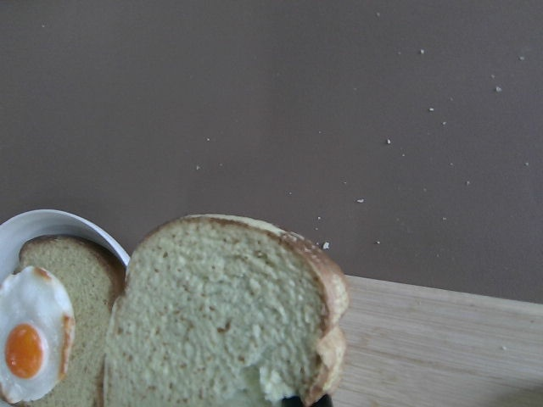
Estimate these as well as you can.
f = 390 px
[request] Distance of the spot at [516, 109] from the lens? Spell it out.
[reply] Two hundred twenty-five millimetres.
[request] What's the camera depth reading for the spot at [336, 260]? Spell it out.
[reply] Two hundred fifty-four millimetres.
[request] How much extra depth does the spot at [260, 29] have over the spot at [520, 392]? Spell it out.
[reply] Eighty millimetres.
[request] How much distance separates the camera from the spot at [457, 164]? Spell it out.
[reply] Two hundred thirty-four millimetres.
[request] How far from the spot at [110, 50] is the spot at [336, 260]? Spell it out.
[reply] Two hundred fifty-one millimetres.
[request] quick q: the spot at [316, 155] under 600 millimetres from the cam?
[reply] Yes.
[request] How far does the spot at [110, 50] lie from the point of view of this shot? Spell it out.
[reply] Three hundred twenty-six millimetres.
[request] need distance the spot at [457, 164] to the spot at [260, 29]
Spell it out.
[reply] One hundred sixty-four millimetres.
